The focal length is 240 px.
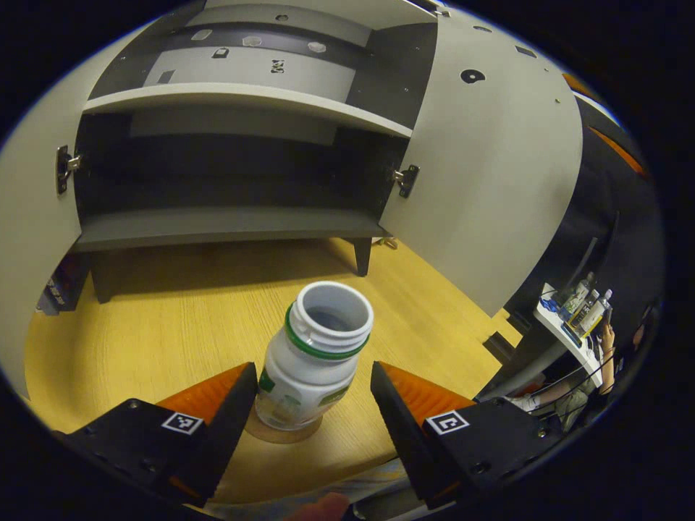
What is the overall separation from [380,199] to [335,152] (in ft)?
0.739

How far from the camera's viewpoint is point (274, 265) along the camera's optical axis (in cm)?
40.0

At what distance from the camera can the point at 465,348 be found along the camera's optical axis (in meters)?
0.358

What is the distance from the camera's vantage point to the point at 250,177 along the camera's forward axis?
0.458m

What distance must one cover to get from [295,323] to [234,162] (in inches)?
20.08

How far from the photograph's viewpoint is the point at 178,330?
0.724 ft

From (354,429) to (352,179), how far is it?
1.683 feet

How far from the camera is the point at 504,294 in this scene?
0.790 ft

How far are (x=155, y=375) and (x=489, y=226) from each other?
45.1 centimetres

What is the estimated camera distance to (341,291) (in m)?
0.117

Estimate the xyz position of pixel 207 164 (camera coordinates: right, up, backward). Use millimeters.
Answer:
(-307, 252, -411)

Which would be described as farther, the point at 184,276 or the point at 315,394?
the point at 184,276

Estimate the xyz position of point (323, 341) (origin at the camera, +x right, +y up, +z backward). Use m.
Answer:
(-0.010, -0.039, -0.092)

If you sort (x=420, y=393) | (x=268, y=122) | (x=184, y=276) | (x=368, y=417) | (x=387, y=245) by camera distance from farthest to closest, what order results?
(x=387, y=245) → (x=268, y=122) → (x=184, y=276) → (x=368, y=417) → (x=420, y=393)

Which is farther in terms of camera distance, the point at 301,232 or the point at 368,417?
the point at 301,232

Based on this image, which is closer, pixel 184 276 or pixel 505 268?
pixel 505 268

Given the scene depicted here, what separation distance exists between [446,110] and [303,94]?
0.749 ft

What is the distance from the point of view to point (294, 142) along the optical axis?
1.590 feet

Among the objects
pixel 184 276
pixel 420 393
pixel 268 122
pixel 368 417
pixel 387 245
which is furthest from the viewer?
pixel 387 245

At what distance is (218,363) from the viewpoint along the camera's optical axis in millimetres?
208

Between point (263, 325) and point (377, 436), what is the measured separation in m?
0.217

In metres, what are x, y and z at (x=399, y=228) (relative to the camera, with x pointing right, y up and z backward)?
(0.089, 0.062, -0.386)

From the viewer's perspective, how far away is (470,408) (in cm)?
7.3
